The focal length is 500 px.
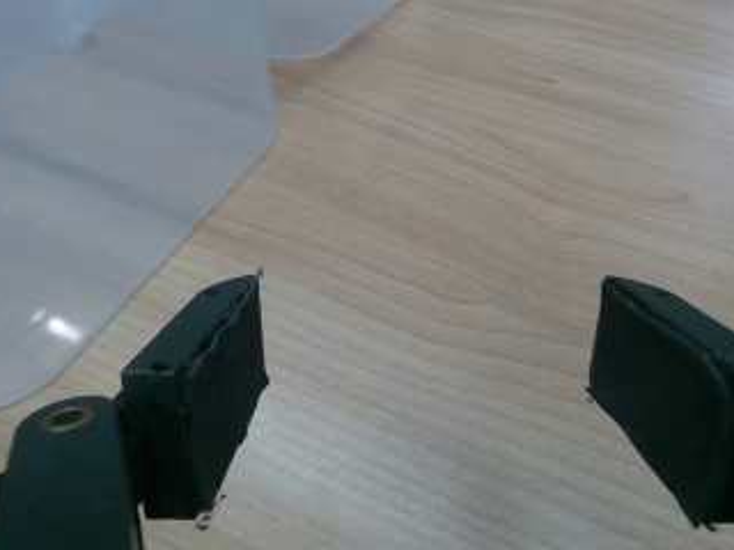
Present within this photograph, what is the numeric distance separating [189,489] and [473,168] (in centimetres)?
18.3

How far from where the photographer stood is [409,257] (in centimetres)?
19.0

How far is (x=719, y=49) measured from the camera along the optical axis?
0.279 m

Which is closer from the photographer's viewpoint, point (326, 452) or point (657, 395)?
point (657, 395)

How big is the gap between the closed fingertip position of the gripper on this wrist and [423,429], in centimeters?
5.5

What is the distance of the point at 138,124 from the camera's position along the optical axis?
0.237m

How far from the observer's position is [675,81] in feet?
0.853

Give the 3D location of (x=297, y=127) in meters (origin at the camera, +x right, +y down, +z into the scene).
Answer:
(-0.033, -0.070, 0.237)

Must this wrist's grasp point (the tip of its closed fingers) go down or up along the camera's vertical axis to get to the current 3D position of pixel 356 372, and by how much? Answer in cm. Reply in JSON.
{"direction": "down", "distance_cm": 2.3}

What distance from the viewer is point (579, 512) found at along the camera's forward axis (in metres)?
0.136

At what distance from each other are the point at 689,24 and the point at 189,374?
0.358 meters

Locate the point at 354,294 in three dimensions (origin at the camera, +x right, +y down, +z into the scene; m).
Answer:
(-0.004, 0.007, 0.180)

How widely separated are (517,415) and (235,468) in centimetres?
8.6

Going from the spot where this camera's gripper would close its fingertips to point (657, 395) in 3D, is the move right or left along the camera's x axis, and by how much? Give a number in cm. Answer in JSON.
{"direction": "right", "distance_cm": 3.5}

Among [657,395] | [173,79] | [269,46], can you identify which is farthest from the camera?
[269,46]

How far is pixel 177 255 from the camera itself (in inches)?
7.52

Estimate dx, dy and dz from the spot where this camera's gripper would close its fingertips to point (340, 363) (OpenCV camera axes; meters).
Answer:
(-0.021, 0.021, 0.052)

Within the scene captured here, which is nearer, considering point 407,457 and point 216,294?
point 216,294

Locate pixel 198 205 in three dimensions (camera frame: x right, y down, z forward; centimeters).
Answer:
(-6.9, -2.9, 20.6)

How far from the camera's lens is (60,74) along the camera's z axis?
0.857 ft

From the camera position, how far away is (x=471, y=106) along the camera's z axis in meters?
0.247

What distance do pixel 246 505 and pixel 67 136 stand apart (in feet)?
0.621

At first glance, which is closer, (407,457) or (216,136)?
(407,457)

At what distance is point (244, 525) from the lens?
136mm

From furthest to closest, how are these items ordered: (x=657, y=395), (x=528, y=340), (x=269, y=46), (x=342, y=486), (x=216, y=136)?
1. (x=269, y=46)
2. (x=216, y=136)
3. (x=528, y=340)
4. (x=342, y=486)
5. (x=657, y=395)

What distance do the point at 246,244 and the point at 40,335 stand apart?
0.248 ft
